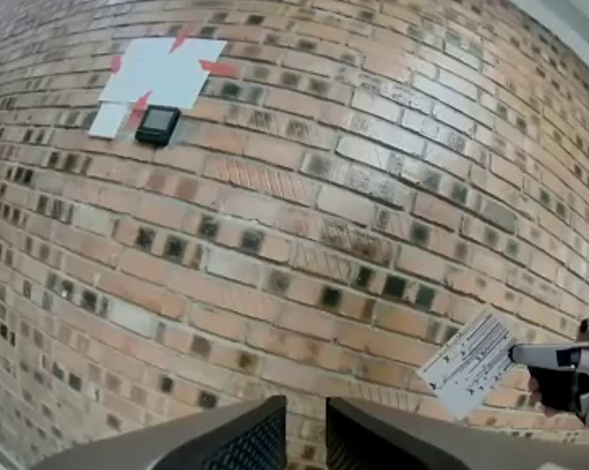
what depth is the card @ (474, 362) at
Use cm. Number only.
24.8
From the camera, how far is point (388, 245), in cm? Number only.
48.1
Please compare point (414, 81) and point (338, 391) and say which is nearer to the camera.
point (338, 391)
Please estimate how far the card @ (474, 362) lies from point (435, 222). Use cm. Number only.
31.3
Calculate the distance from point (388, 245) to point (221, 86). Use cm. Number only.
51.0
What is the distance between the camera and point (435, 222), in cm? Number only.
48.7
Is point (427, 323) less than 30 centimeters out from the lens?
no
